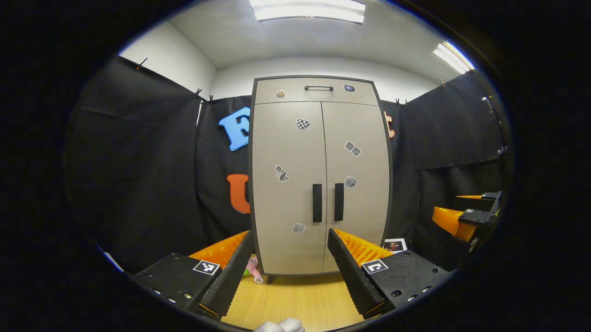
camera depth of the spot at pixel (218, 97) (centimetres): 89.5
distance from camera to the spot at pixel (374, 215) (centimetres): 42.4
est. distance the shoe cabinet near (321, 175) to the spot at pixel (330, 89) (centimetres): 34.5
range delta the spot at pixel (379, 69) minus the shoe cabinet near (321, 175) (centimetres): 75.0
more distant: the spot at pixel (322, 68) or the spot at pixel (330, 89): spot at pixel (322, 68)
the spot at pixel (314, 220) depth value (centimetres): 40.6
lens-to-spot at pixel (262, 265) distance (centimetres): 42.6
